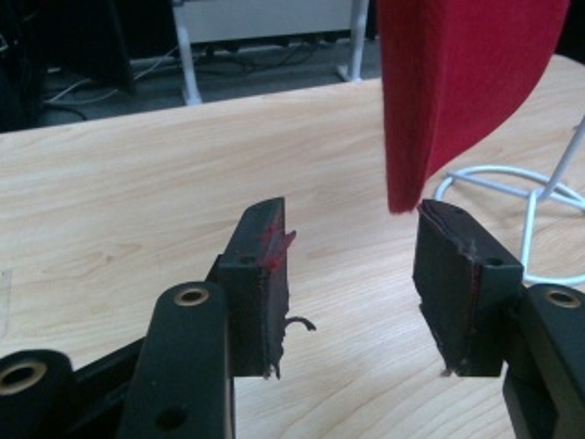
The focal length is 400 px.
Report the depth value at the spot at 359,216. 31.2 cm
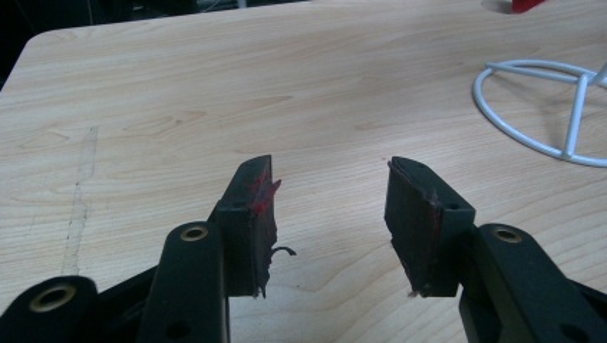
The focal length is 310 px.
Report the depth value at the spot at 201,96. 26.2 cm
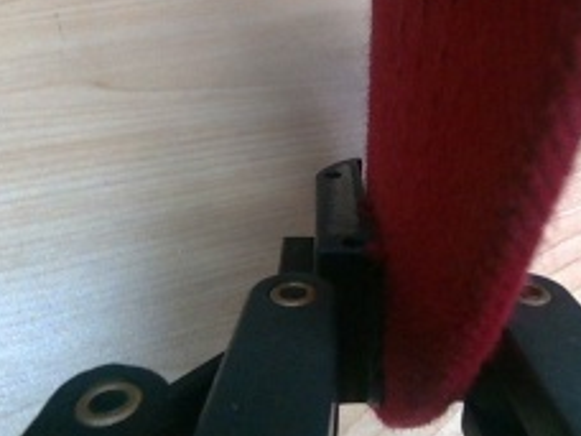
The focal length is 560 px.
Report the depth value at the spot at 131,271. 15.4 cm
